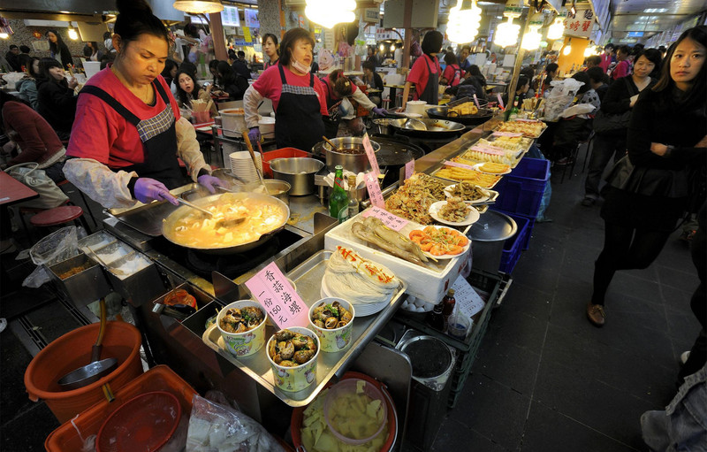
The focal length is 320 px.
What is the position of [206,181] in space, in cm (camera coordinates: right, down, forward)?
(-106, -32, 233)

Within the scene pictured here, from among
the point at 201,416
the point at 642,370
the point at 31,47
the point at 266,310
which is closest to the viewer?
the point at 266,310

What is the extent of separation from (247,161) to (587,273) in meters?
4.29

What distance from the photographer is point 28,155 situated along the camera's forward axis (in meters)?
4.26

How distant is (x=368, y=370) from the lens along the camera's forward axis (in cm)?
194

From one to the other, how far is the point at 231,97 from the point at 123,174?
7.38 metres

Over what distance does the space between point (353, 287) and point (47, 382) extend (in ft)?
6.84

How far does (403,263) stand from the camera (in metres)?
1.69

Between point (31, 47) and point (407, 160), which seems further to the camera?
point (31, 47)

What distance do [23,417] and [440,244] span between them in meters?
3.24

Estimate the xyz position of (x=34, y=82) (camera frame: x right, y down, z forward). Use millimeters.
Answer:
(-6863, -3075, 6922)

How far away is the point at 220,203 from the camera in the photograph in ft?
7.20

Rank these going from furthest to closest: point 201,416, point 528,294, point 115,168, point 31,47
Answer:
point 31,47 → point 528,294 → point 115,168 → point 201,416

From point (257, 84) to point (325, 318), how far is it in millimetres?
3419

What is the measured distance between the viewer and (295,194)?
2.59 meters

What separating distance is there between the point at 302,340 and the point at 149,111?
2015 mm

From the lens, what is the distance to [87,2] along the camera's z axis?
251 cm

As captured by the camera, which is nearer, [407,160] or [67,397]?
[67,397]

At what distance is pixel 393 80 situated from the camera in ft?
41.9

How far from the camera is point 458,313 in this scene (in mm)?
2326

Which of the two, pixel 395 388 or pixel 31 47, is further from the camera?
pixel 31 47

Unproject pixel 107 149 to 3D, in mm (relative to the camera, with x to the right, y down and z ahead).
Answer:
(-1535, -474, 2010)

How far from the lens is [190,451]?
1.64m
